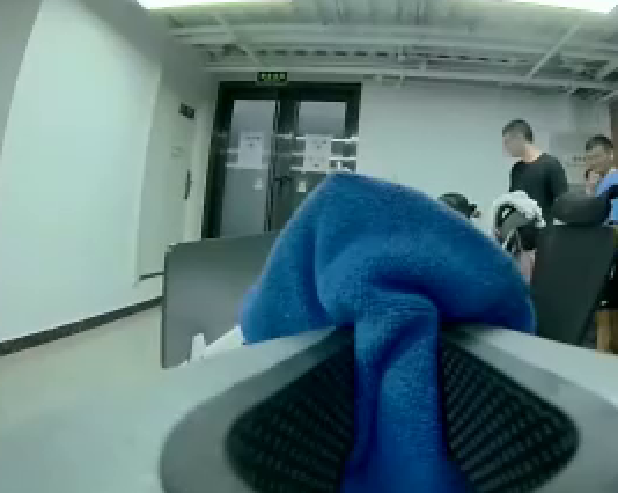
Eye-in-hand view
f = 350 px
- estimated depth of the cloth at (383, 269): 4 in
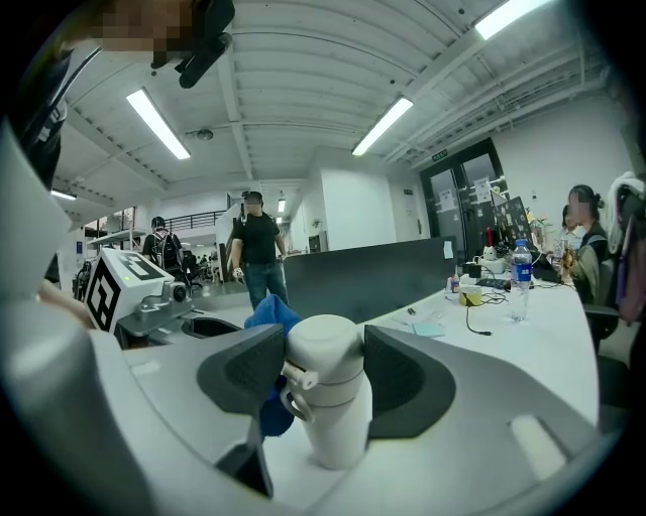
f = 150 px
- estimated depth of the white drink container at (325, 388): 4 in
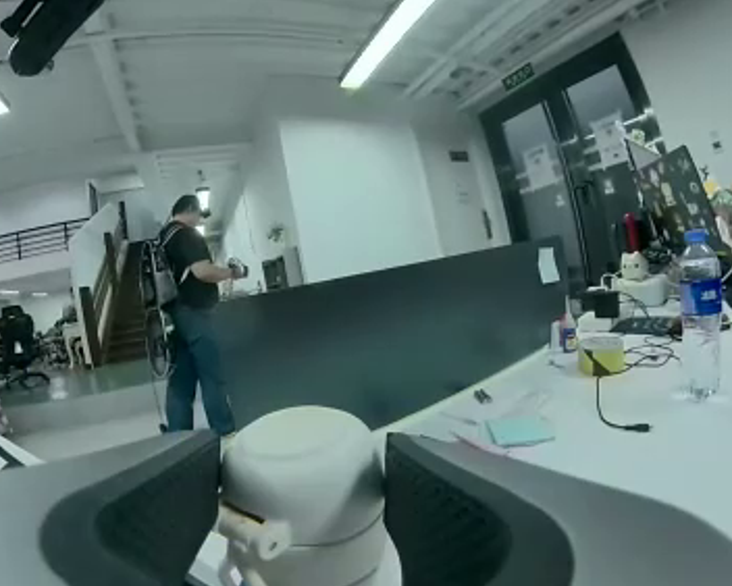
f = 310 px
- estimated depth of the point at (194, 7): 55 in
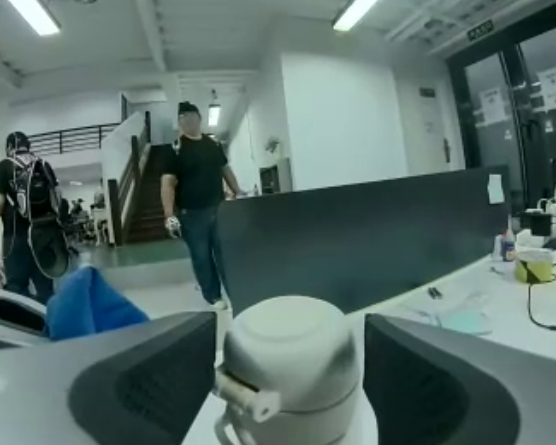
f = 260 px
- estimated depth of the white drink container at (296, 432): 4 in
